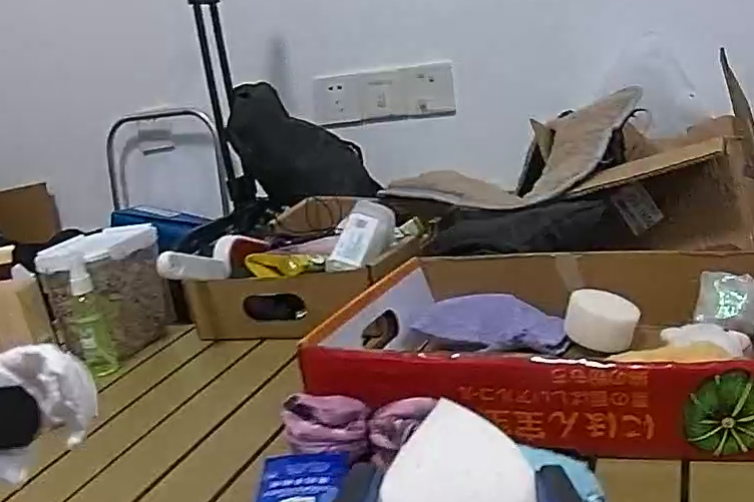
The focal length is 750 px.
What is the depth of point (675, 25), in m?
1.074
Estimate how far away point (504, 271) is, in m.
0.670
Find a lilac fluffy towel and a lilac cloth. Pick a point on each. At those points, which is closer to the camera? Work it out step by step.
Lilac fluffy towel: at (319, 423), depth ≈ 45.5 cm
Lilac cloth: at (469, 319), depth ≈ 62.3 cm
Depths: 45.5 < 62.3
Closer: lilac fluffy towel
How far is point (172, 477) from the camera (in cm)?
49.1
